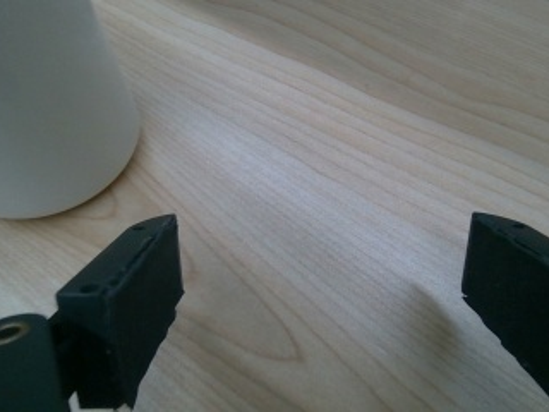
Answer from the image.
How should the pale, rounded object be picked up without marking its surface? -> Grip its sides gently
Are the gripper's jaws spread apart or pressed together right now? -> Spread apart, so open
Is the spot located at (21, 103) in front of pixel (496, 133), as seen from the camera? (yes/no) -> Yes.
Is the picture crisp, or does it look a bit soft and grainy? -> A bit soft and grainy
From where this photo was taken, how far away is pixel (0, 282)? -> Roughly 4.7 inches.
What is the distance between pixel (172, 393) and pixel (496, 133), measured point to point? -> Roughly 5.9 inches.
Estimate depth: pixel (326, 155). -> Roughly 5.6 inches.
